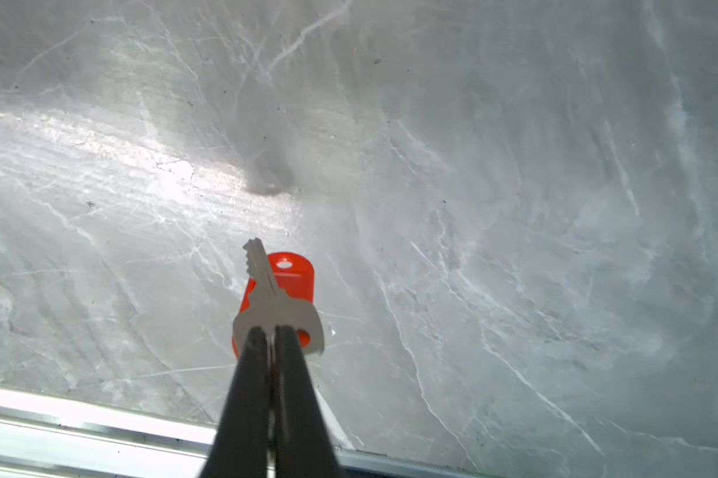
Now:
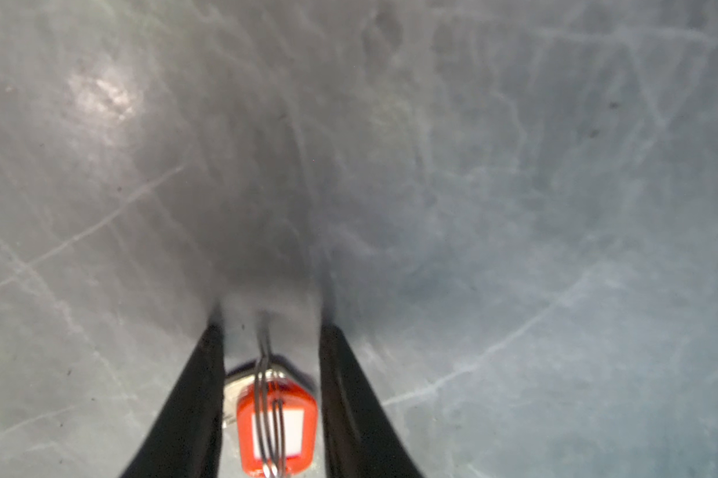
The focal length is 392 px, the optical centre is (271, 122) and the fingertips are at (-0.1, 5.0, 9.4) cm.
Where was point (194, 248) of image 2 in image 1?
out of view
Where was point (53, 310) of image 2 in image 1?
out of view
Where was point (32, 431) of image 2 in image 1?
[45, 68]
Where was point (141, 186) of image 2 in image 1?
out of view
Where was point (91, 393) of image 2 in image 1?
[90, 13]
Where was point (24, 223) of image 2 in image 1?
out of view
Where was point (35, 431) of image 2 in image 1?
[47, 68]
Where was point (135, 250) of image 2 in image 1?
out of view
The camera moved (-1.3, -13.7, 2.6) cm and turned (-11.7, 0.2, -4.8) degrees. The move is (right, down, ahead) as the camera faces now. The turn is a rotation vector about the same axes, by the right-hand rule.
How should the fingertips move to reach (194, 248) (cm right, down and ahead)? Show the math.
In image 1: out of view, so can't triangulate
Depth: about 8.2 cm
Right of the camera = (x - centre x) * depth / focal length = (194 - 271) * 8.2 / 392 = -1.6 cm
Down from the camera = (y - centre y) * depth / focal length = (248 - 122) * 8.2 / 392 = 2.6 cm
From the fingertips = (right, down, depth) - fingertips = (-1.6, 2.6, 8.2) - (-0.1, 5.0, 9.4) = (-1.5, -2.4, -1.2) cm
If I closed now, would that point be between the fingertips? no
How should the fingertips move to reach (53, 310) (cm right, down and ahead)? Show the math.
In image 1: out of view, so can't triangulate
Depth: about 8.8 cm
Right of the camera: about -4.9 cm
Down from the camera: about 4.0 cm
From the fingertips = (right, down, depth) - fingertips = (-4.9, 4.0, 8.8) - (-0.1, 5.0, 9.4) = (-4.8, -1.0, -0.6) cm
If I closed now, would that point be between the fingertips? maybe
